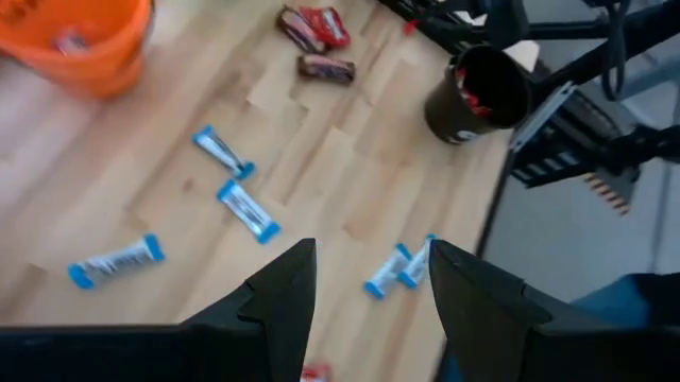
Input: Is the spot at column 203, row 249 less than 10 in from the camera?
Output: no
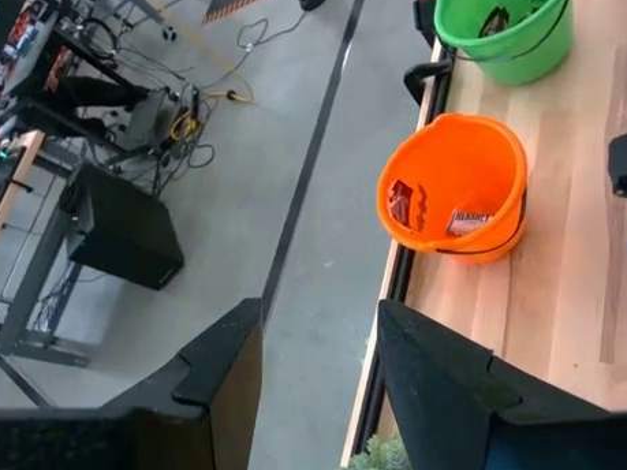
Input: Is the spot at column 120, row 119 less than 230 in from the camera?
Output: yes
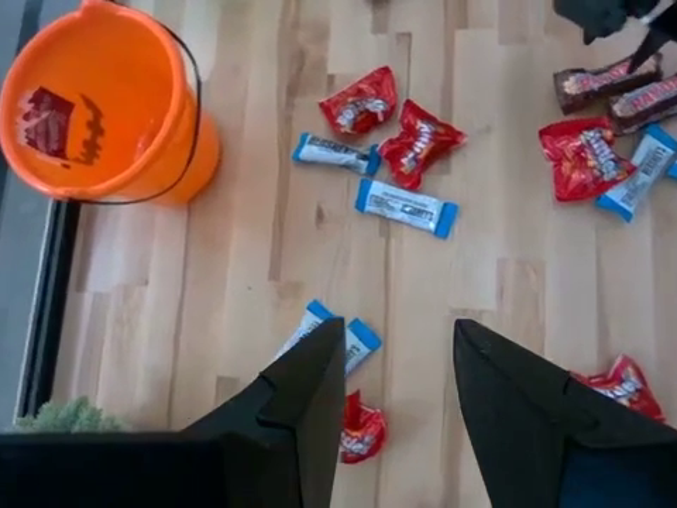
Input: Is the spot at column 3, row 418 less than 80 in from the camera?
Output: yes
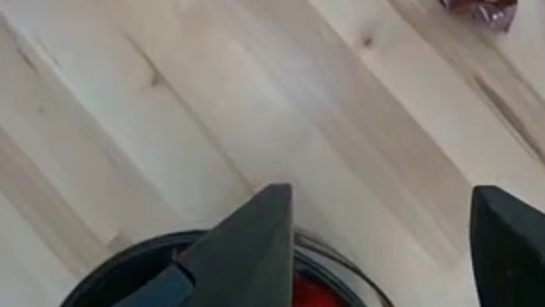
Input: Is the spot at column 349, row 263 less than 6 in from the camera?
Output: no
